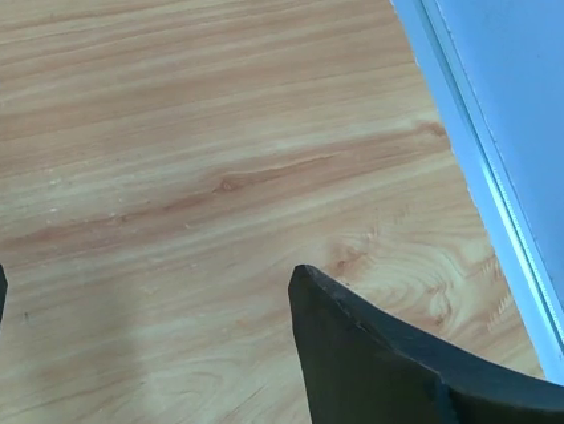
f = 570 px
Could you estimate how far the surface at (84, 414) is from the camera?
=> 21.9 centimeters
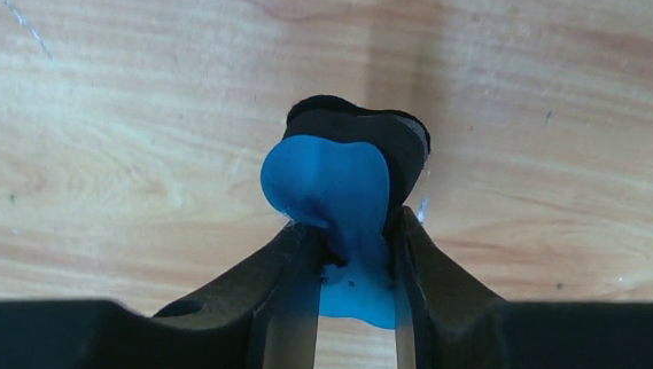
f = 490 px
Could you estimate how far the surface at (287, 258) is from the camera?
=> 10.2 centimeters
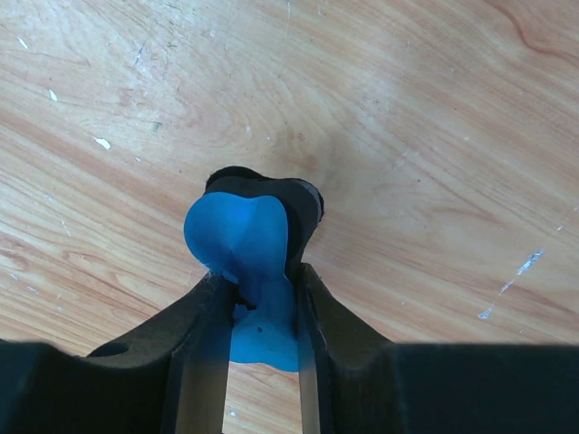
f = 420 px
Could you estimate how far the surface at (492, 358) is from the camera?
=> 3.5 centimeters
